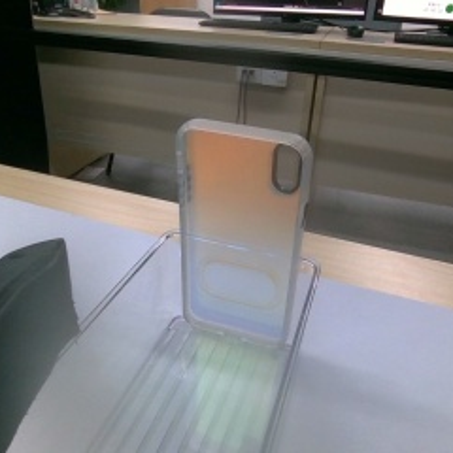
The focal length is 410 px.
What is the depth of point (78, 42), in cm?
110.2
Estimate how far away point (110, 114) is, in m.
1.600
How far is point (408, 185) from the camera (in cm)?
140.1
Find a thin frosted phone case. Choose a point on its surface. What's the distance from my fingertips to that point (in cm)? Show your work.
Where the fingertips would meet: at (263, 249), depth ≈ 11.2 cm
Thin frosted phone case: at (244, 165), depth ≈ 21.6 cm
Ahead = object depth − fingertip depth = 21.6 − 11.2 = 10.4 cm
Right of the fingertips ≈ -0.2 cm
Down from the fingertips ≈ -3.8 cm
Total distance = √(ahead² + right² + down²) = √(10.4² + (-0.2)² + (-3.8)²) = 11.1 cm
